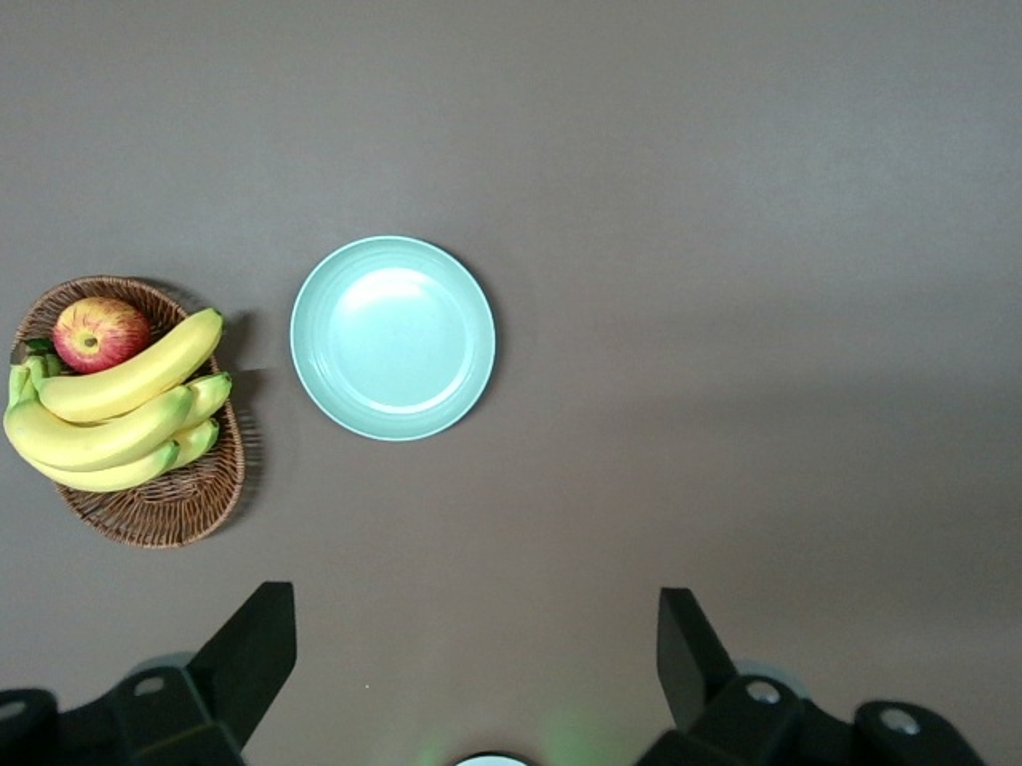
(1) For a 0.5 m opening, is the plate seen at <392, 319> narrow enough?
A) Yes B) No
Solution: A)
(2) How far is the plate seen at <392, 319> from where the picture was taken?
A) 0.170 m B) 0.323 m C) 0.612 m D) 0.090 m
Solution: C)
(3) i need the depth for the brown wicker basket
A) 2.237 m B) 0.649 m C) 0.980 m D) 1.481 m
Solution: B)
